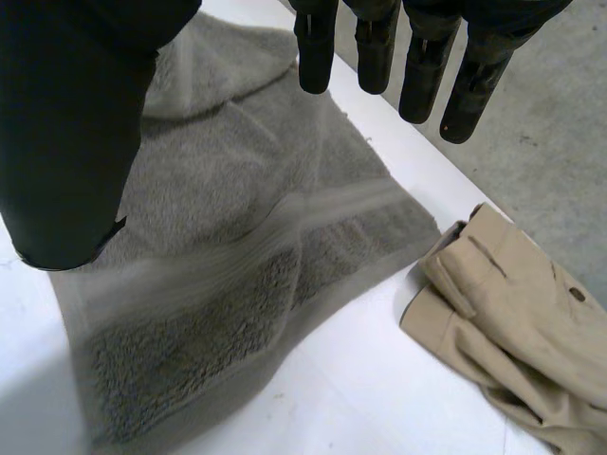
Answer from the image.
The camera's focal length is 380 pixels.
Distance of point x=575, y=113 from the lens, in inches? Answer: I'd estimate 21.9 in.
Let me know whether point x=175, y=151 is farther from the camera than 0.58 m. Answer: No.
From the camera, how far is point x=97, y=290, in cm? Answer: Roughly 19.3 cm.
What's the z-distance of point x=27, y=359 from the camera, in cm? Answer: Somewhere near 16.1 cm.
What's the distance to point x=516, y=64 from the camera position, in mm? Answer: About 570 mm from the camera.
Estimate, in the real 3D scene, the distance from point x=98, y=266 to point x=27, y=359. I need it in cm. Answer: 5.4 cm or so.
